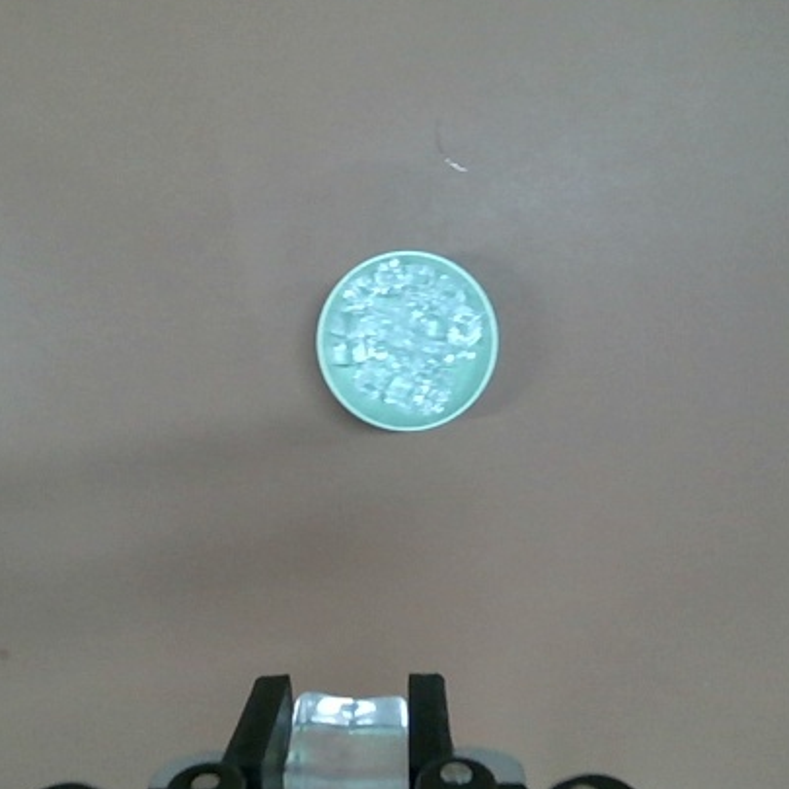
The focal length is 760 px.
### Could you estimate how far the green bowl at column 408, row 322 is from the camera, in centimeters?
58.5 centimeters.

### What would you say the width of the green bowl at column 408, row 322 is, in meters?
0.137 meters.

